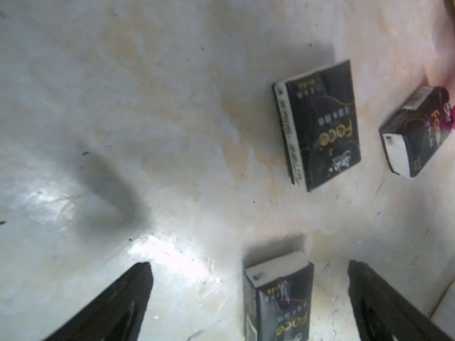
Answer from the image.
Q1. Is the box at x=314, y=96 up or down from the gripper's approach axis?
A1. up

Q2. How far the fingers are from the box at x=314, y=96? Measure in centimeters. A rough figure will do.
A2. around 9 cm

